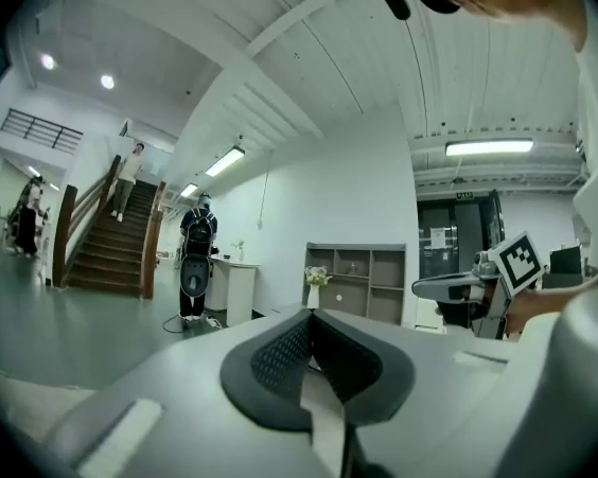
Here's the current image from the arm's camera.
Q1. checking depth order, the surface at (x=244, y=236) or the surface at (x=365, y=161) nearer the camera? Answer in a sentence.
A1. That would be the surface at (x=365, y=161).

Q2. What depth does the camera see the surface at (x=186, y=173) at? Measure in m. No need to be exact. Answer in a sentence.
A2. Its depth is about 3.4 m.

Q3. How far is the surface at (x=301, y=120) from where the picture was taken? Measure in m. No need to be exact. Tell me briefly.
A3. Estimated at 1.6 m.

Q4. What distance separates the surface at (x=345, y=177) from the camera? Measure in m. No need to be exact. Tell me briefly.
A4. Approximately 1.5 m.

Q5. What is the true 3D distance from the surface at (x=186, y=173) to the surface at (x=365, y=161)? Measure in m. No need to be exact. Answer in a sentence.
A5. The distance is about 4.1 m.

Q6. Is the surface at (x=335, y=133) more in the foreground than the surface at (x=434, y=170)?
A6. yep

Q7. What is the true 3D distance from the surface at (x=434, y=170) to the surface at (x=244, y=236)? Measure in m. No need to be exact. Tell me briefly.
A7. Around 3.3 m.

